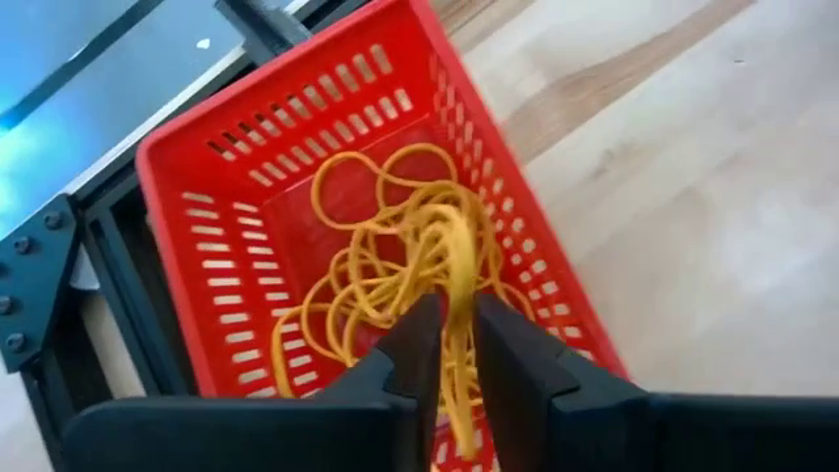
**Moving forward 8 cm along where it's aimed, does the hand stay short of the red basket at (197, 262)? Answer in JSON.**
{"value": false}

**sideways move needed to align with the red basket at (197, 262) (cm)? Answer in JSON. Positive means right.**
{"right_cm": -8.7}

